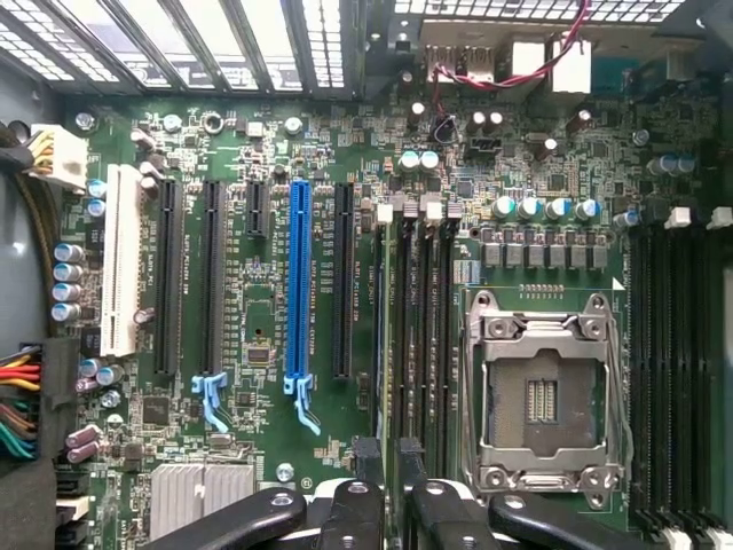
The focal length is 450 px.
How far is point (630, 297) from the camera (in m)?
0.219
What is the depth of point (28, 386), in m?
0.182
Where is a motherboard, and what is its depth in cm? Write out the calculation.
Position in the image: (312, 277)
Edge pixels: (61, 325), (640, 310)
Apparent size = sqrt((640 - 61)^2 + (325 - 310)^2) = 579 px
Physical size ≈ 27.8 cm
Depth = focal length * physical size / apparent size = 450 * 27.8 / 579 = 21.6 cm
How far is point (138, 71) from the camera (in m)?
0.197
